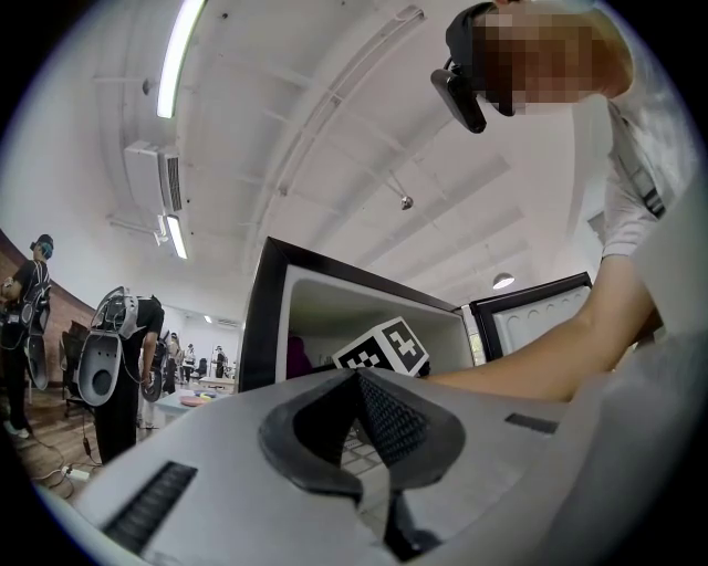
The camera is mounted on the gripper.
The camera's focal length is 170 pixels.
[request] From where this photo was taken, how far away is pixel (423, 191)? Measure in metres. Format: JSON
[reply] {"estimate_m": 2.60}
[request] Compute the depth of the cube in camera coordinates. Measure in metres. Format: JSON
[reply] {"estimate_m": 0.16}
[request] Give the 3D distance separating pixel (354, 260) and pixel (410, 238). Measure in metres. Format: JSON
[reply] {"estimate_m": 1.45}
